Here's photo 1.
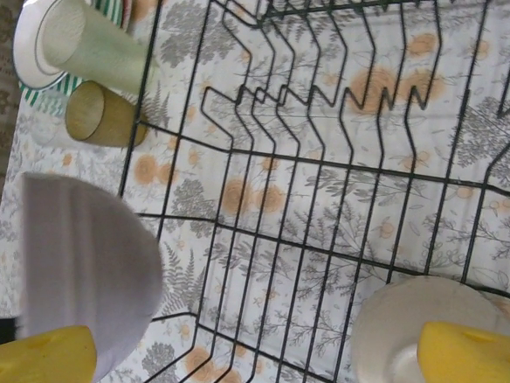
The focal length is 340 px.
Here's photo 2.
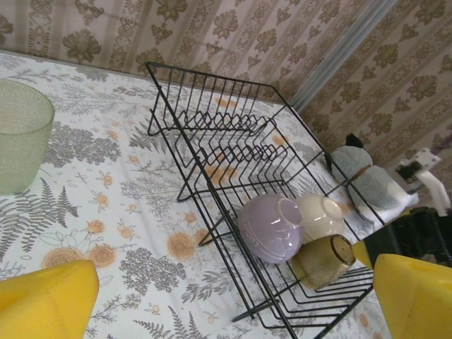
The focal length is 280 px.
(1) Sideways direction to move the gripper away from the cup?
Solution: left
